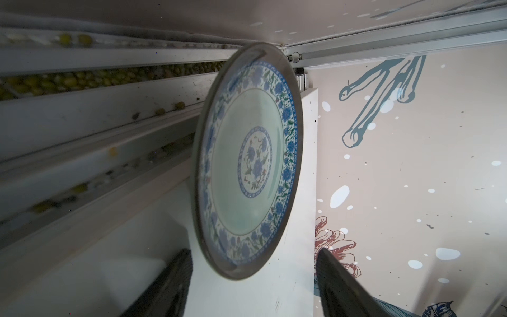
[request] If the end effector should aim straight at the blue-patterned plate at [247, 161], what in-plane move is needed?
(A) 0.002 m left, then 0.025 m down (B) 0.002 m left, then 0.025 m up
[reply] B
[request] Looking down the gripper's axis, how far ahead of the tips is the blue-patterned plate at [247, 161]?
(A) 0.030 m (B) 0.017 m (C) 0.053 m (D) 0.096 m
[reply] C
